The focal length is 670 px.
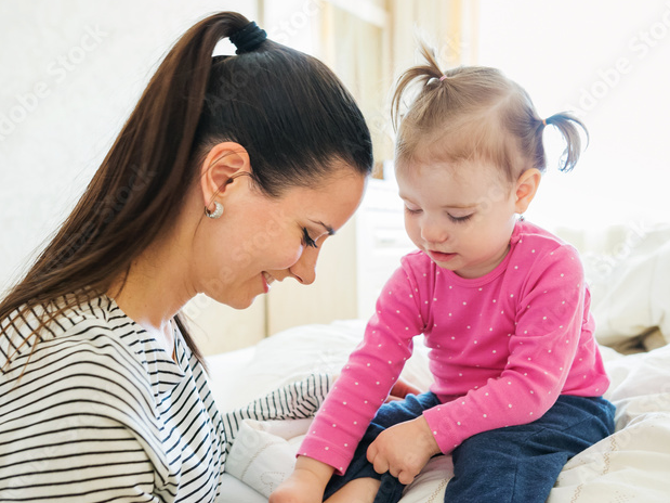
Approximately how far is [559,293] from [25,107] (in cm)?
161

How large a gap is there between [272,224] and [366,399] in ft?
1.02

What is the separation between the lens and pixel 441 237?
92 centimetres

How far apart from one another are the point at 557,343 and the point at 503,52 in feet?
9.10

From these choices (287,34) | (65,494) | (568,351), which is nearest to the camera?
(65,494)

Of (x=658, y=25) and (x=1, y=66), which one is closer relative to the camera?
(x=1, y=66)

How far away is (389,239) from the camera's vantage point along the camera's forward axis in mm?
3245

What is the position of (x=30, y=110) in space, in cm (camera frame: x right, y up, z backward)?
(-86, 40, -192)

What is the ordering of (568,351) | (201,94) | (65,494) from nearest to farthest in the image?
(65,494) → (201,94) → (568,351)

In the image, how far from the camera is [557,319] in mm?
882

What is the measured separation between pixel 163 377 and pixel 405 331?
415 millimetres

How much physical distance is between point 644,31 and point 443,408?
8.85ft

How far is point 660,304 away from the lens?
1644 millimetres

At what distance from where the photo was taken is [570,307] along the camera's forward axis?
89 centimetres

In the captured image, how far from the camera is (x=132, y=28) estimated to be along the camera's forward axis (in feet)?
7.45

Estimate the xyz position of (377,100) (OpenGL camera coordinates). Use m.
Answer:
(0.22, 0.77, -3.49)

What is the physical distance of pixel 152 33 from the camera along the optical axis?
7.70 ft

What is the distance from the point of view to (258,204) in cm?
72

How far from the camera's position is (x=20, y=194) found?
6.27ft

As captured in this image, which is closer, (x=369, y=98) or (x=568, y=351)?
(x=568, y=351)

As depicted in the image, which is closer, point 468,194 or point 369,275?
point 468,194

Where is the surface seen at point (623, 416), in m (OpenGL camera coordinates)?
(0.43, -0.25, -1.00)

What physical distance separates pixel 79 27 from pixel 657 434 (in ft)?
6.36
